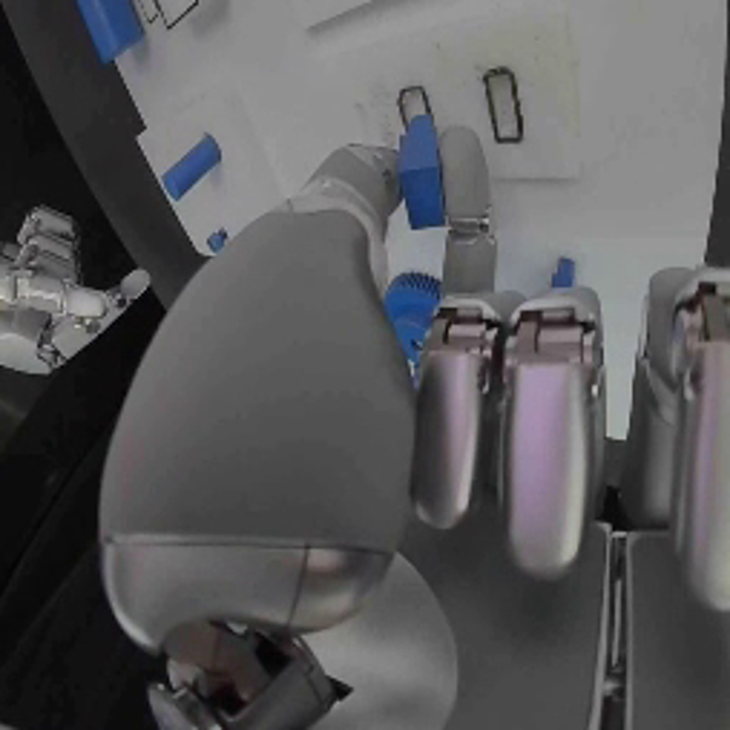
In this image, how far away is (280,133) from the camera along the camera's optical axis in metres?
0.199

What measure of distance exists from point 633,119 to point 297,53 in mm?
149

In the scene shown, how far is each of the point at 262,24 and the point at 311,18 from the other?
0.040 m

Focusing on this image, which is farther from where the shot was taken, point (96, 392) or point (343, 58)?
point (96, 392)

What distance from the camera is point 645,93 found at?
93mm

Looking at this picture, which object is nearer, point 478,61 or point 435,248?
point 478,61

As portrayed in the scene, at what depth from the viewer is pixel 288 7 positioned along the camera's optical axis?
0.466 ft

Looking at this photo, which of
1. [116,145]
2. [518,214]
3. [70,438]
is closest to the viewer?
[518,214]

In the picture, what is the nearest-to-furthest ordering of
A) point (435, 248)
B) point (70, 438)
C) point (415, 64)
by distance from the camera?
point (415, 64) < point (435, 248) < point (70, 438)

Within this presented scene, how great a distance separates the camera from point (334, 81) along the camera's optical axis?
0.151 meters

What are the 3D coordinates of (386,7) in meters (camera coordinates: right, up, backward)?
(0.007, 0.109, -0.121)

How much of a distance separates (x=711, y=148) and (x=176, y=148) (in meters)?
0.308

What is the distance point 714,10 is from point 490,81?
0.263ft

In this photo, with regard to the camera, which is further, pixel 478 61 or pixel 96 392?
pixel 96 392

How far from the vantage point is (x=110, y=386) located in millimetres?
1204

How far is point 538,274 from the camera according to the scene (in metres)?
0.173

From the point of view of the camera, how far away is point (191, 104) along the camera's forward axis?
0.744 ft

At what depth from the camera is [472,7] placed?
106mm

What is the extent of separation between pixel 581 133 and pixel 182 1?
192 millimetres

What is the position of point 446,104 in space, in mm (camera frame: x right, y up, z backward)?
(31, 79, -130)

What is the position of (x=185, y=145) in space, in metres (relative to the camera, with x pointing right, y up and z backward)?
(-0.128, 0.116, -0.236)

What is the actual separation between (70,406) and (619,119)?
1.479m

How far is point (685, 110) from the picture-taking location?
0.289ft
